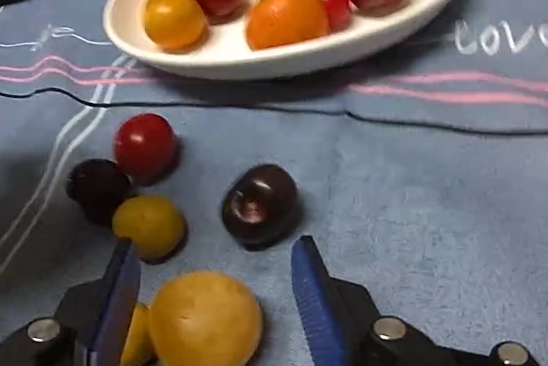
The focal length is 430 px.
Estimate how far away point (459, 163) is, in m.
0.151
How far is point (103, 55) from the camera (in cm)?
31.6
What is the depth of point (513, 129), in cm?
15.0
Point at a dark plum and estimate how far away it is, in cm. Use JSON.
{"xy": [259, 206], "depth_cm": 15.1}
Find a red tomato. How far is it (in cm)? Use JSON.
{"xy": [145, 147], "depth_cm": 19.7}
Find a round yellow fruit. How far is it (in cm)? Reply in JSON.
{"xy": [206, 328], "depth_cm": 11.6}
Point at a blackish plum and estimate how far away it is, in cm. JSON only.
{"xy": [98, 189], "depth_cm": 18.3}
